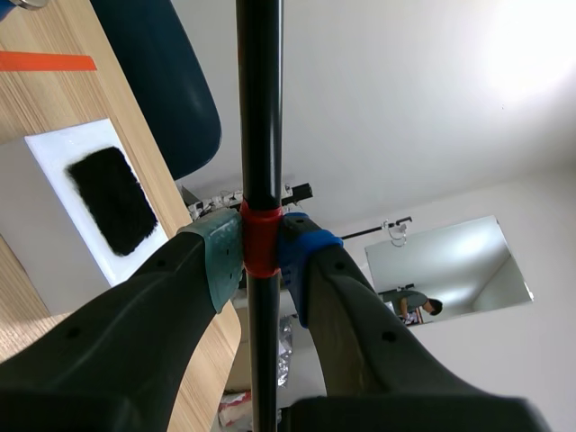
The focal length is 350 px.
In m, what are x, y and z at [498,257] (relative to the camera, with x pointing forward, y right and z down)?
(2.707, 1.585, 0.340)

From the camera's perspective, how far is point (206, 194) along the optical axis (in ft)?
7.79

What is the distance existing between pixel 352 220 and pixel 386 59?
154.5 centimetres

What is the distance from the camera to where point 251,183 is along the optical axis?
113 mm

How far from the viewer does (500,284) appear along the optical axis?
8.733ft

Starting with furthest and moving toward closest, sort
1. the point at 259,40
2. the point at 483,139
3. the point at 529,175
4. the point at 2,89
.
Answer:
the point at 529,175 > the point at 483,139 > the point at 2,89 > the point at 259,40

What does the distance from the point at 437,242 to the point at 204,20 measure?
7.616 ft

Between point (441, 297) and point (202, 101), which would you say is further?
point (441, 297)

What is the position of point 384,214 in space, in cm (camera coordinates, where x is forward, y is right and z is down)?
(294.6, 75.9, 0.5)

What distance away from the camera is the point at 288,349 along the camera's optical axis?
241.8 centimetres

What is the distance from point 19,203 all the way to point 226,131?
5.614ft

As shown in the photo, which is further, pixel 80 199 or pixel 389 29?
pixel 389 29

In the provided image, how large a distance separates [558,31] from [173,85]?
1.82 metres

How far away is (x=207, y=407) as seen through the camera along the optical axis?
53.5 centimetres

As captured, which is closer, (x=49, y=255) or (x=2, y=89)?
(x=49, y=255)

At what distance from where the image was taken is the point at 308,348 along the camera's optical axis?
8.299 feet

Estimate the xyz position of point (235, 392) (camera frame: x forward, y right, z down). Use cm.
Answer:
(212.3, -35.5, 108.6)

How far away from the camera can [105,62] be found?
0.51 m

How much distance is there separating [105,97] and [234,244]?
0.48 metres

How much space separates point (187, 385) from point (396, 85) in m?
1.69

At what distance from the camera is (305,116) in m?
1.89

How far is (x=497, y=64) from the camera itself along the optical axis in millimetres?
1714

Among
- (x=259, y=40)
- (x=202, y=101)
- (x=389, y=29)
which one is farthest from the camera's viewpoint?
(x=389, y=29)
